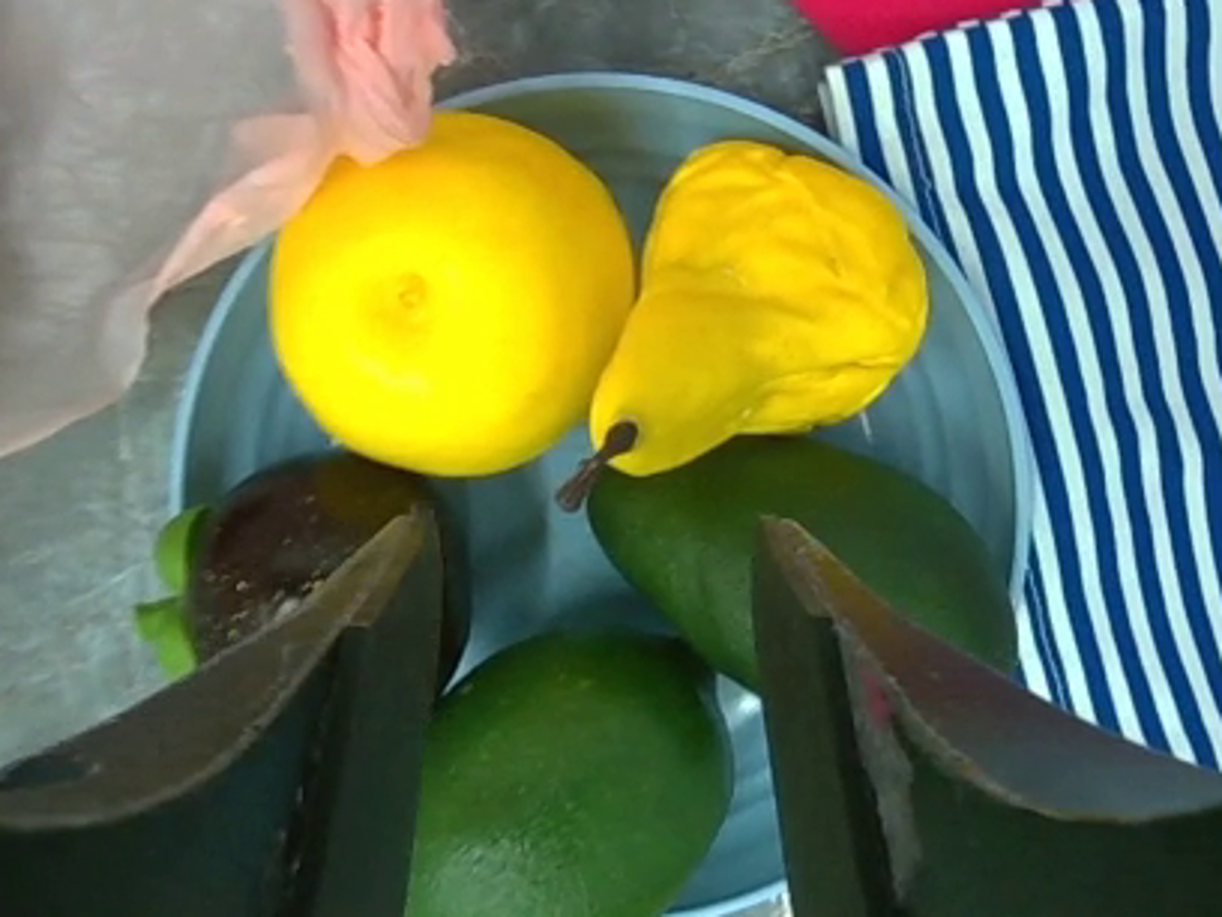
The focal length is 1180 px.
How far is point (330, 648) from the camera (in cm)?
9.9
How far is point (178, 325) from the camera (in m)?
0.301
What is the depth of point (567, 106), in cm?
26.6
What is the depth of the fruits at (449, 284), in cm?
23.7
